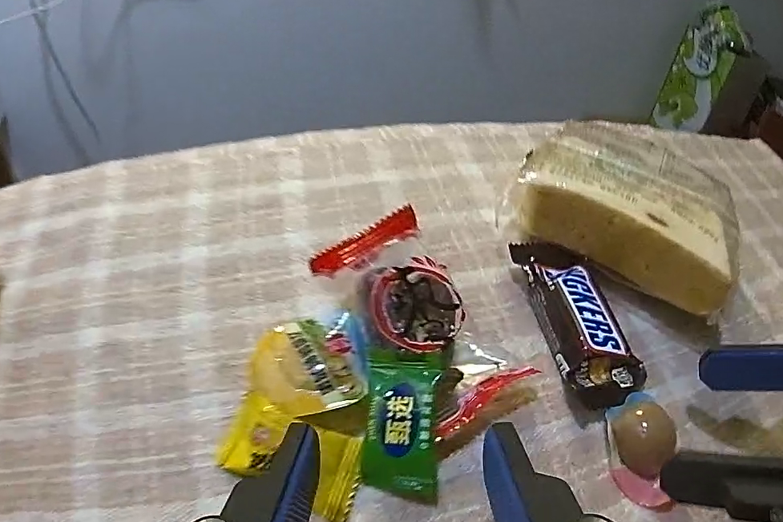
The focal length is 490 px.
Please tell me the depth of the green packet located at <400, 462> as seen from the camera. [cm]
Maybe 15.0 cm.
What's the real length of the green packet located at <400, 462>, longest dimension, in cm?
It's 4.7 cm long.
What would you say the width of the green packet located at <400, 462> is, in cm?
The green packet located at <400, 462>: about 2.1 cm.
